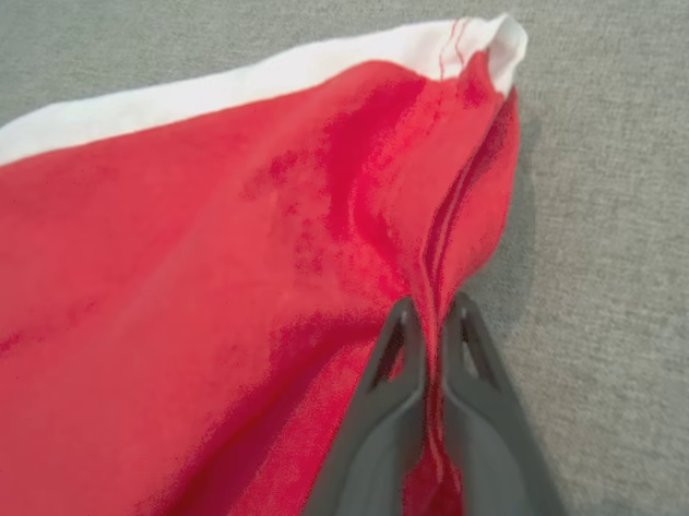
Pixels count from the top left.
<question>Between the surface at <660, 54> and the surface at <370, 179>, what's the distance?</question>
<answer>Close to 8.6 cm.</answer>
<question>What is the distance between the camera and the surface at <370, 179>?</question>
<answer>Roughly 13.9 cm.</answer>
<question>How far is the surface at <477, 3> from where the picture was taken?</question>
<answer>About 17.1 cm.</answer>
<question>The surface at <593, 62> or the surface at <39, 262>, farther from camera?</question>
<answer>Looks like the surface at <39, 262>.</answer>
